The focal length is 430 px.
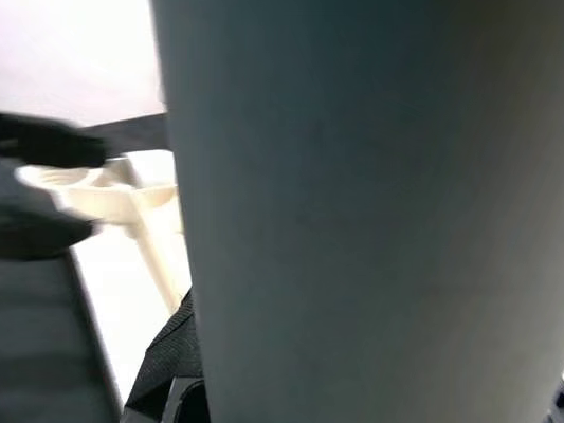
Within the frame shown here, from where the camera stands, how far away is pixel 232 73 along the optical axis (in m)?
0.040

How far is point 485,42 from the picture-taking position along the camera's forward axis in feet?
0.112

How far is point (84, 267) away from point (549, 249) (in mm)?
312

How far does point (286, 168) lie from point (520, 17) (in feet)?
0.076

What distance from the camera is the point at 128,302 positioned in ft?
0.942

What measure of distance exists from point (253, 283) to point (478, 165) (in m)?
0.027

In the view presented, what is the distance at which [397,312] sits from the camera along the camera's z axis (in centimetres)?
4.5

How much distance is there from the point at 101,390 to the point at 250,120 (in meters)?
0.254

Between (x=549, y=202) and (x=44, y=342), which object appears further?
(x=44, y=342)

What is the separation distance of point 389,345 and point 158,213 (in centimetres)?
29.9

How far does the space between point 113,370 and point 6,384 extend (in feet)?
0.183

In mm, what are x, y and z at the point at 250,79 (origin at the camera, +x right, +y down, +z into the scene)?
(-3, -12, 40)

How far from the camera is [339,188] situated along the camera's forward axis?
0.134ft

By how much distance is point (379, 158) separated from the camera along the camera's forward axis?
0.127ft

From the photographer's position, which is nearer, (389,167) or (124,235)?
(389,167)

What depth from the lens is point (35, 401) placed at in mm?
237

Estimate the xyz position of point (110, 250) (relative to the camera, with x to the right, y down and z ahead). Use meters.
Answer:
(-0.126, 0.028, 0.317)

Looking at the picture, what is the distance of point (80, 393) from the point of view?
0.244m

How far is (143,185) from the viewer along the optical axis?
33.0cm

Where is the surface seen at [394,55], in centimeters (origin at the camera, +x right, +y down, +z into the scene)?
(0.9, -1.3, 3.5)

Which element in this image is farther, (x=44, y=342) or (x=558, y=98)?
(x=44, y=342)
